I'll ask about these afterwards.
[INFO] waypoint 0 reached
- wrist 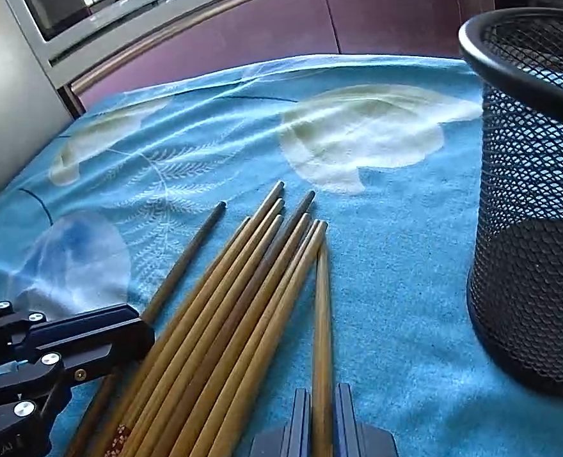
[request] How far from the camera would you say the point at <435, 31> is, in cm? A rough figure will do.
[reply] Its depth is about 152 cm.
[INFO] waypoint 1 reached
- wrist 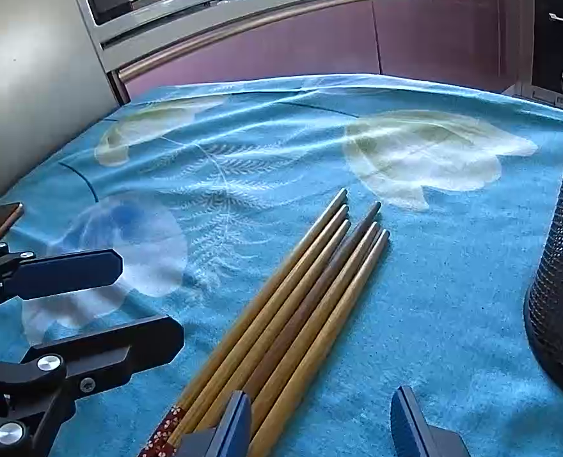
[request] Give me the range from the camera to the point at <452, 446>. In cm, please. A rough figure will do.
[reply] Estimated at 8 cm.
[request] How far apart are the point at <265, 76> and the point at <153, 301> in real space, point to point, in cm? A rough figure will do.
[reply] My estimate is 75 cm.
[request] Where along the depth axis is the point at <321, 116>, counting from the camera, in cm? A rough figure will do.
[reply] 31 cm.
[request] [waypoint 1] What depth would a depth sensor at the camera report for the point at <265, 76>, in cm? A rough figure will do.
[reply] 84 cm or so.
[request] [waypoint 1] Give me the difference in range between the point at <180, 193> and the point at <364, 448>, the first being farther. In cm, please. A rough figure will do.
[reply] Estimated 16 cm.
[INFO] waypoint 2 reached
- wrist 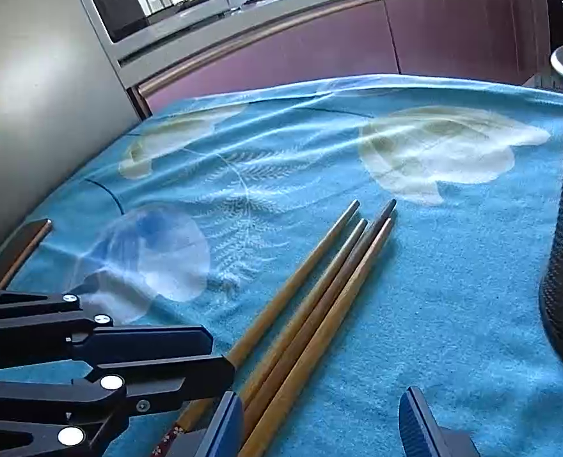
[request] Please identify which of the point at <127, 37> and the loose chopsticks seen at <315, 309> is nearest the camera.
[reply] It looks like the loose chopsticks seen at <315, 309> is nearer.
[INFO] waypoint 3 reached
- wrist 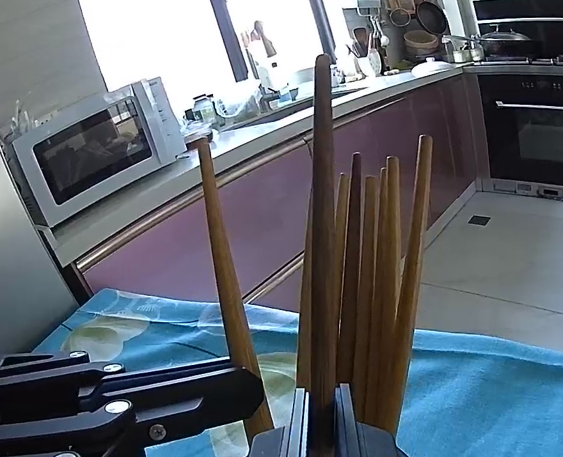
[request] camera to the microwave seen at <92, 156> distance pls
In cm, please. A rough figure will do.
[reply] It's about 89 cm away.
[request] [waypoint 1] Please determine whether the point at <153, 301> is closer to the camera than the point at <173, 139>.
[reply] yep
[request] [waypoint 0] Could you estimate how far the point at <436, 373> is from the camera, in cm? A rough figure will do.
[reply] It's about 12 cm away.
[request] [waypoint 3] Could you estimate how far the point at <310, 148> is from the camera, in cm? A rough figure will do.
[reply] Roughly 115 cm from the viewpoint.
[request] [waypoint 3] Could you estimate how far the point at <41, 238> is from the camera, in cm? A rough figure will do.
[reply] Its depth is about 58 cm.
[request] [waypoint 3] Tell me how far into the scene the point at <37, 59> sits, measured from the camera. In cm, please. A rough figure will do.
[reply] Around 104 cm.
